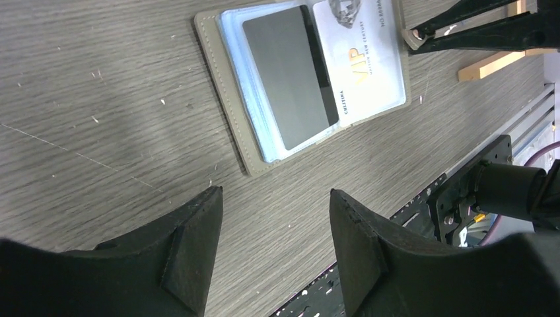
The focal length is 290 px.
Question: Advancing 0.056 metres: do the gripper fingertips pass the grey card at x=280, y=34?
1: No
2: Yes
Answer: 1

Question: Which way should the gripper move sideways to get away from the white card at x=360, y=47, left or right?
1: right
2: left
Answer: 2

